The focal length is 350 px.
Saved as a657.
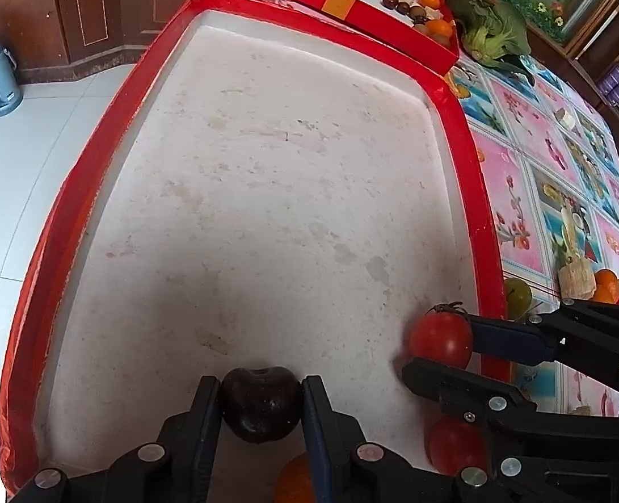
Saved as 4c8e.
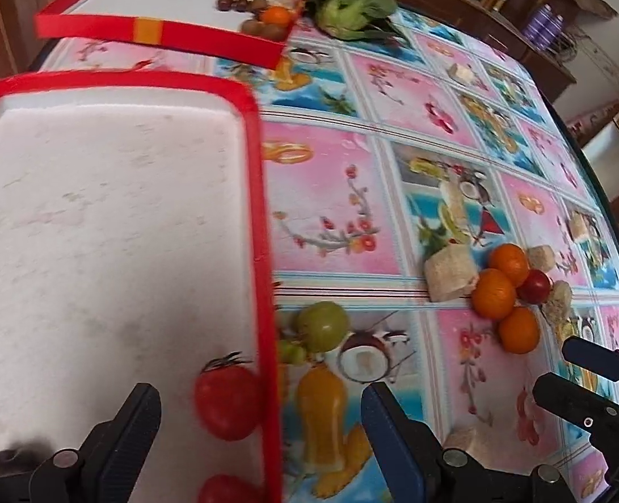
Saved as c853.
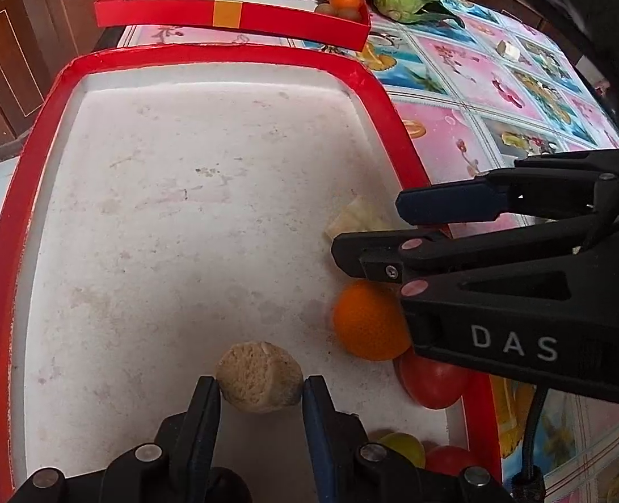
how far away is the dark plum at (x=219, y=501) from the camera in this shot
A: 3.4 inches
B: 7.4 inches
A
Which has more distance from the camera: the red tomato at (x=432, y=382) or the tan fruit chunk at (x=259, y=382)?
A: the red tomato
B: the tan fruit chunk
A
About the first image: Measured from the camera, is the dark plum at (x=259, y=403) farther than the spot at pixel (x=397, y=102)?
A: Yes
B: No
B
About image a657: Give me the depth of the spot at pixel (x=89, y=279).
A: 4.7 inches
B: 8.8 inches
A
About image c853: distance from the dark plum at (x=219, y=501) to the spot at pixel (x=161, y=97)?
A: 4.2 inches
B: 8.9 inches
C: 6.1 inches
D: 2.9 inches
B
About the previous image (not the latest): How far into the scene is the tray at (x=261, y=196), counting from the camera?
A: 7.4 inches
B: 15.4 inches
A
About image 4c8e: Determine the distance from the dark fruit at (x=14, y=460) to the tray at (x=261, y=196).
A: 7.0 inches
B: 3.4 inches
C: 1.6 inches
A
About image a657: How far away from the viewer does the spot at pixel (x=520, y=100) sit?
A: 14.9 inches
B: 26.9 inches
A
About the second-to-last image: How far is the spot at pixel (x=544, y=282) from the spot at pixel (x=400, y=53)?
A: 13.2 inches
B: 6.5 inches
A
